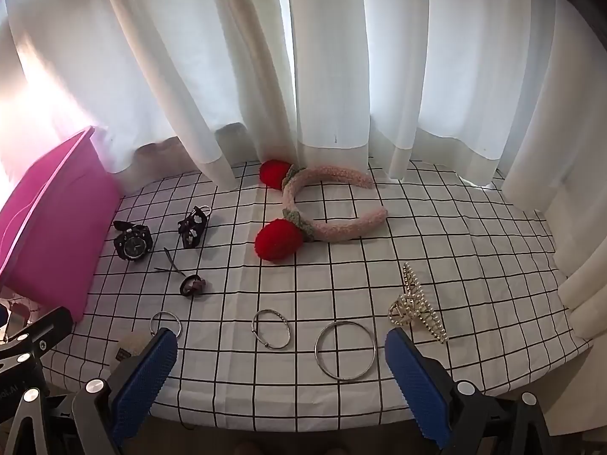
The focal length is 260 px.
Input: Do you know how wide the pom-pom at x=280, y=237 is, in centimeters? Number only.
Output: 6.4
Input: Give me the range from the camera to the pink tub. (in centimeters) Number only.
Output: 29.1
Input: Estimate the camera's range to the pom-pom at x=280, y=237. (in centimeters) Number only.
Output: 33.9
